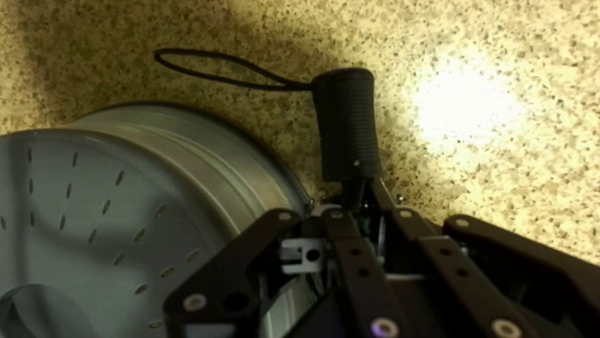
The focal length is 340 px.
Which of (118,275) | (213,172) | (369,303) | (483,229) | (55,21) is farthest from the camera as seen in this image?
(55,21)

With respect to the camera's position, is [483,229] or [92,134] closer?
[483,229]

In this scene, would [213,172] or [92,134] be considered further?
[213,172]

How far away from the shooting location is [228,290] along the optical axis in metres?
0.09

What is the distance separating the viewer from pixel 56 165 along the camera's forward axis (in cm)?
15.0

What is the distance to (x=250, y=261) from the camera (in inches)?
3.94

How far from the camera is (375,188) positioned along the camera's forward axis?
15.7cm

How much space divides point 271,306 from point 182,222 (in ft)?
0.21

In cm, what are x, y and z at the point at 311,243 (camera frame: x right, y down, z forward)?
(0.3, 2.4, 11.3)

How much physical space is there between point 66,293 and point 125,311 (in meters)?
0.03

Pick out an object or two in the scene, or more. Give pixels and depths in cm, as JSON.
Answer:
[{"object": "black ribbed handle", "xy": [348, 125], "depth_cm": 17.1}]

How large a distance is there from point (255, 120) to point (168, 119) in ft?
0.17

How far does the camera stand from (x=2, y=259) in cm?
15.5

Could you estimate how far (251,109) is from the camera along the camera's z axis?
228 millimetres

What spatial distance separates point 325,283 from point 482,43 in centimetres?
16.8

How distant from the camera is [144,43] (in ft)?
0.79

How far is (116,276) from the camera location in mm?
149

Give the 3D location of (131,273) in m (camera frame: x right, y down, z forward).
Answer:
(-0.073, 0.045, 0.148)
